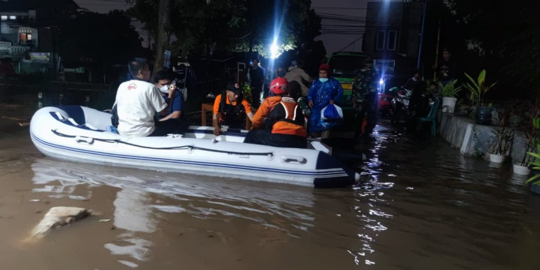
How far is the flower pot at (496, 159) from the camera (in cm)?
720.7
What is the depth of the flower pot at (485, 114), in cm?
785.2
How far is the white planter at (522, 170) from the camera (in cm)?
649.2
